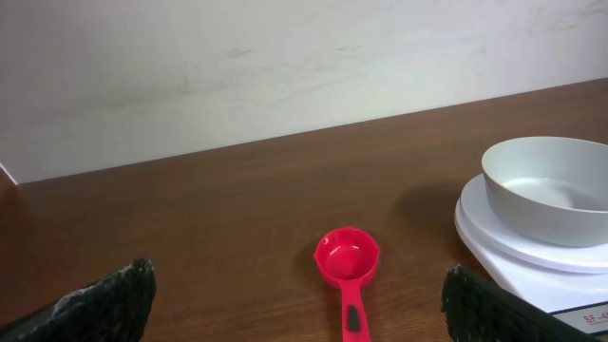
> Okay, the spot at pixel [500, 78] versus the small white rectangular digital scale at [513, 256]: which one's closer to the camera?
Looks like the small white rectangular digital scale at [513, 256].
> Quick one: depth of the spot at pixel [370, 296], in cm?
About 27.7 cm.
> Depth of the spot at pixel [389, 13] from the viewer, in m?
Looks like 0.530 m.
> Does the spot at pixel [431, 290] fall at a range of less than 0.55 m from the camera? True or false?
true
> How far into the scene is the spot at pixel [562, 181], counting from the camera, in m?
It's roughly 0.300 m from the lens.
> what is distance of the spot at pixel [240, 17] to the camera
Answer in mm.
Somewhere near 513 mm.
